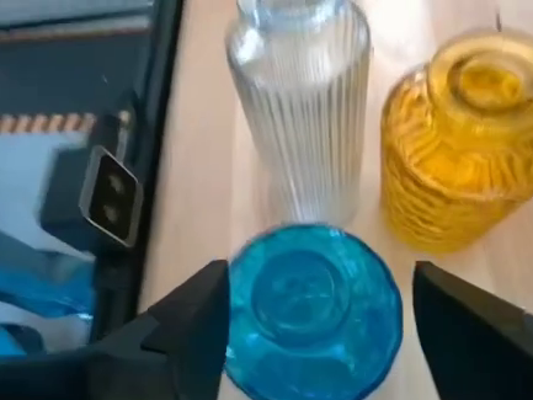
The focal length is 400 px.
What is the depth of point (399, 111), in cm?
15.4
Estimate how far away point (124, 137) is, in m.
0.268
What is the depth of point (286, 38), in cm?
12.3
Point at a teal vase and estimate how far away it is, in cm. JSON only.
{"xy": [310, 313], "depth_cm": 11.7}
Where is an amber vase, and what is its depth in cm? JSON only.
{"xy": [476, 136], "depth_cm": 13.4}
